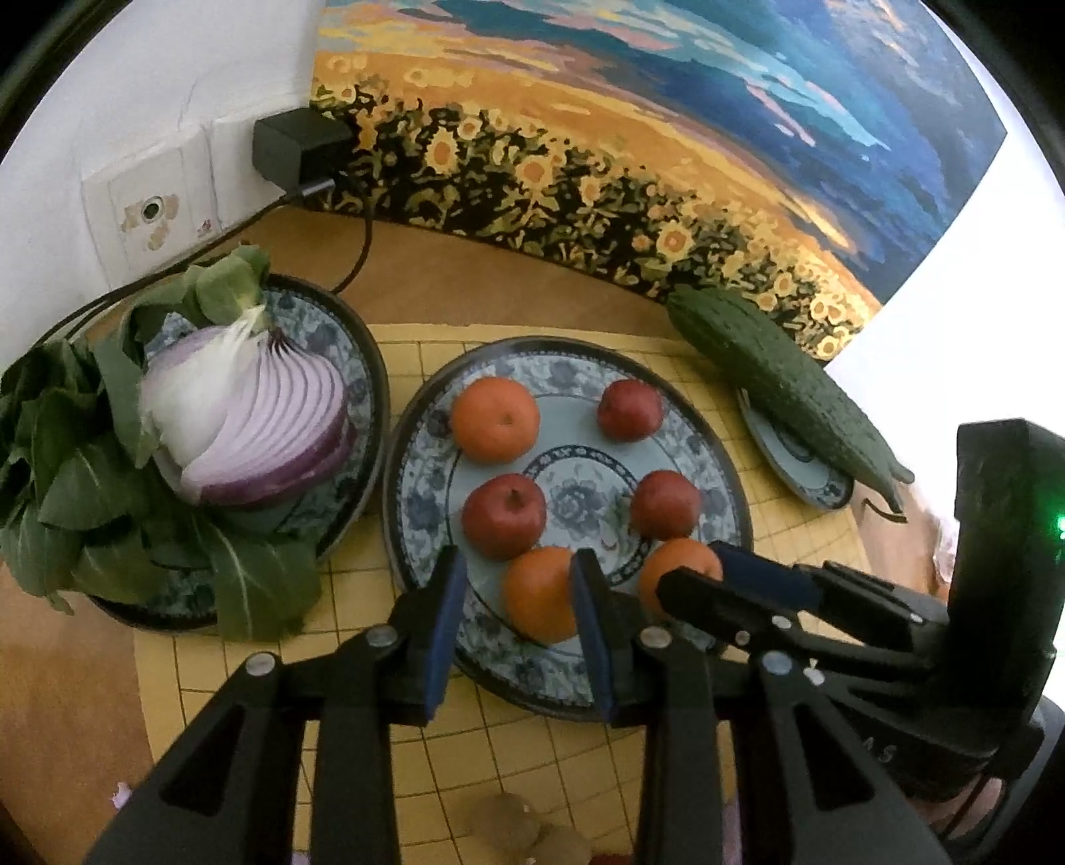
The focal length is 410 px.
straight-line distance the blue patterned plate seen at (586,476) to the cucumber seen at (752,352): 13.5cm.
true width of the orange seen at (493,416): 3.5cm.
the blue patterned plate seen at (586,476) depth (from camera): 18.6cm.
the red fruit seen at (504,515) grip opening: 3.1cm.
